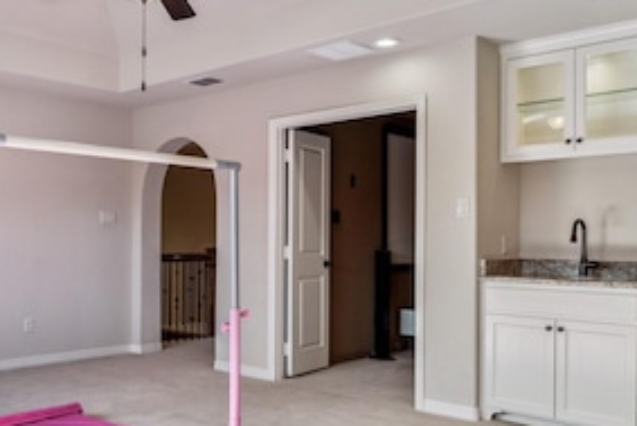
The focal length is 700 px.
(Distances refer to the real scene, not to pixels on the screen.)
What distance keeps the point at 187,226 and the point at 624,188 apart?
6.96 metres

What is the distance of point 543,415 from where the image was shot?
4511 mm

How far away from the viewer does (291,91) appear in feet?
18.8

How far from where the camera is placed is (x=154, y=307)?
700 centimetres

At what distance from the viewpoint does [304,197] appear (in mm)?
6033

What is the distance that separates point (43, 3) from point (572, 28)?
368cm

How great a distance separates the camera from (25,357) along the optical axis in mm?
5924

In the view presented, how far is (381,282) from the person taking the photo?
7206 mm

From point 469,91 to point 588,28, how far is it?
758mm

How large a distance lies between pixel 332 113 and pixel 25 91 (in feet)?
8.93

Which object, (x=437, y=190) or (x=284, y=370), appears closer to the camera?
(x=437, y=190)

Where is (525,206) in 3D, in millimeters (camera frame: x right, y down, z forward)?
(1434, -37, 5319)

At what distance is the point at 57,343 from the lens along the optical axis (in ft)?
20.4

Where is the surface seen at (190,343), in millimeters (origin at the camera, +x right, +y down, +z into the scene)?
(-1441, 1448, 7550)

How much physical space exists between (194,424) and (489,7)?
3015mm

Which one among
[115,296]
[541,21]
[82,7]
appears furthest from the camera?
[115,296]

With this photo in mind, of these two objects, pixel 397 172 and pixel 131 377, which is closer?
pixel 131 377

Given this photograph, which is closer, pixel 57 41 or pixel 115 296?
pixel 57 41

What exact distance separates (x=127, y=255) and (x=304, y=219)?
2.06 m

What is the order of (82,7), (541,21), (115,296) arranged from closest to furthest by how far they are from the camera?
(541,21) → (82,7) → (115,296)

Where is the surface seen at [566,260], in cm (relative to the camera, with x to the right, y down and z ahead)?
(164, 33, 509)

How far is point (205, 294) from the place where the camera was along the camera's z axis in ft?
29.7

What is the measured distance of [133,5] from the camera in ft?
17.8
